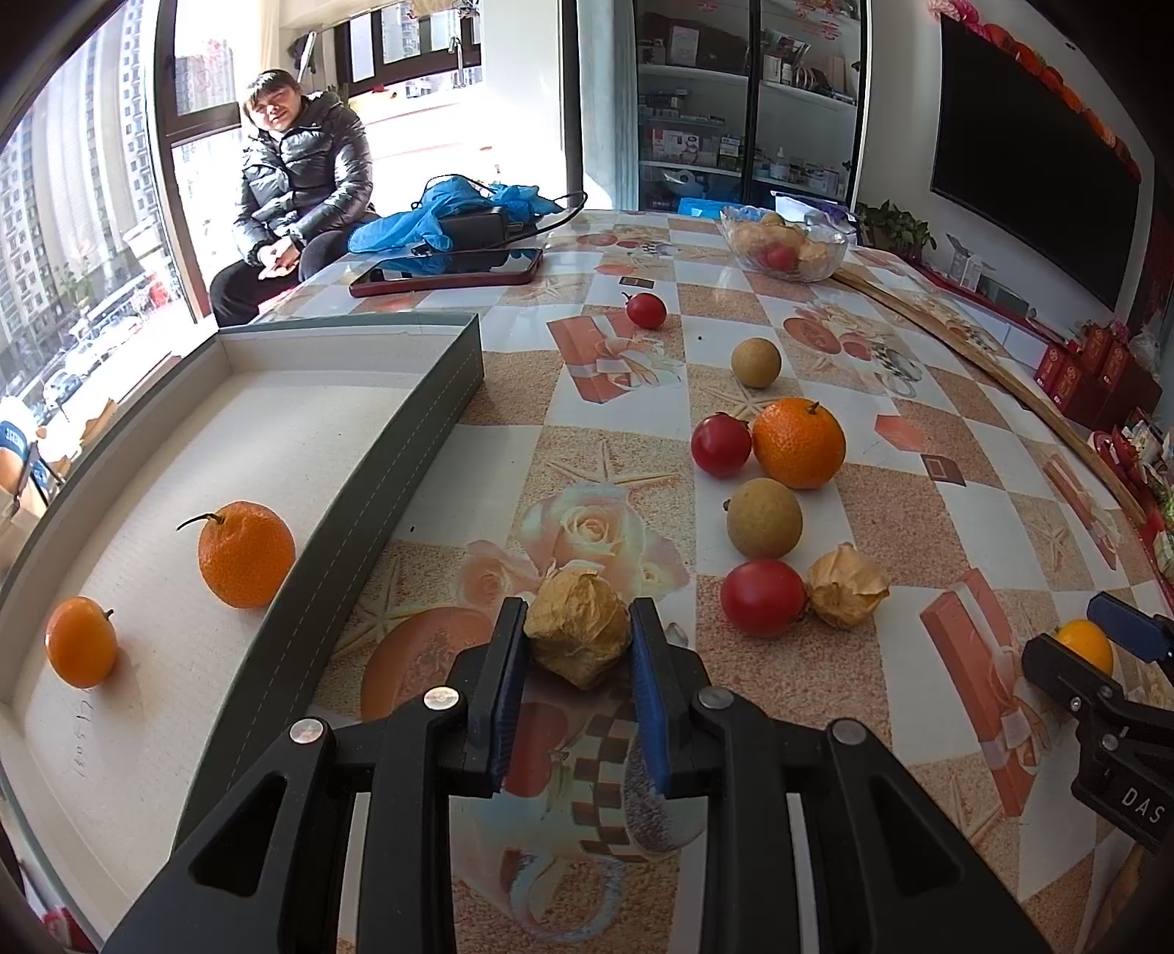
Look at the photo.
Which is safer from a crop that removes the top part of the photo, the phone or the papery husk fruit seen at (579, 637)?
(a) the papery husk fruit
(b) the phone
a
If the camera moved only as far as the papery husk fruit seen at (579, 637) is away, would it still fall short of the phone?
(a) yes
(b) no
a
